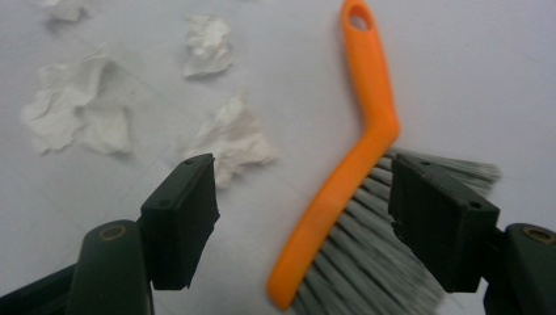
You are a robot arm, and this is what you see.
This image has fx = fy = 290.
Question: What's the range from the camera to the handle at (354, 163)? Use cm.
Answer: The camera is 16 cm from the handle at (354, 163).

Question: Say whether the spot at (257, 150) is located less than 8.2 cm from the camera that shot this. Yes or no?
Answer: no

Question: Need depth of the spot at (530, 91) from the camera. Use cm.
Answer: About 19 cm from the camera.

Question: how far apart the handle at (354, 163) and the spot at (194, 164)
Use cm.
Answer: Approximately 10 cm.

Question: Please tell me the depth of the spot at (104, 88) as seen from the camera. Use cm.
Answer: Around 19 cm.

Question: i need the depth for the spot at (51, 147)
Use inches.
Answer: Roughly 7 in.

